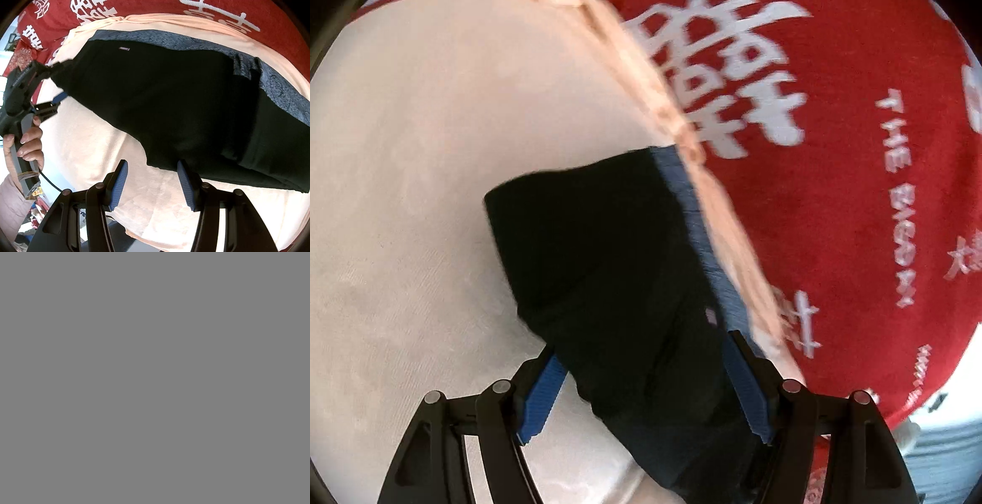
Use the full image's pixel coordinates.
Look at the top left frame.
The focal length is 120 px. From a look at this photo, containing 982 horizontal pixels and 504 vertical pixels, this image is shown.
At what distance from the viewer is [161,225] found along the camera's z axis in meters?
0.142

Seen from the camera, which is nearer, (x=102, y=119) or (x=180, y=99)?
(x=180, y=99)

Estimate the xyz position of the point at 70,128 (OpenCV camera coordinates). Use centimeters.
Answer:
(-17.5, -0.7, 20.7)

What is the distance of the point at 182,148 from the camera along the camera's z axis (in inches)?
5.15

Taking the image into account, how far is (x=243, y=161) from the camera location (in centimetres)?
9.5

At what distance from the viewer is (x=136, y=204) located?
16.3cm

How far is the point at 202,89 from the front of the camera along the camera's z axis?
126 millimetres

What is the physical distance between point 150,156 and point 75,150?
16.0 centimetres

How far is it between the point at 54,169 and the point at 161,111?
1.076ft

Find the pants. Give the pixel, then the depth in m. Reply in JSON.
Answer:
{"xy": [174, 108], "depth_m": 0.136}

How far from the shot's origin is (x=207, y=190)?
0.071m

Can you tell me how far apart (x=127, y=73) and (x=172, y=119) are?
10.0 centimetres

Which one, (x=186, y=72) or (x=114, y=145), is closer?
(x=186, y=72)

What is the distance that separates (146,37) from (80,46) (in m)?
0.220

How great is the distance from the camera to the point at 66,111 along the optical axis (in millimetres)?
217

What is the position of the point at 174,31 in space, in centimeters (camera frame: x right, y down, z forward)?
(3.9, -19.1, 16.6)

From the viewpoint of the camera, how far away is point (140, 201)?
160mm
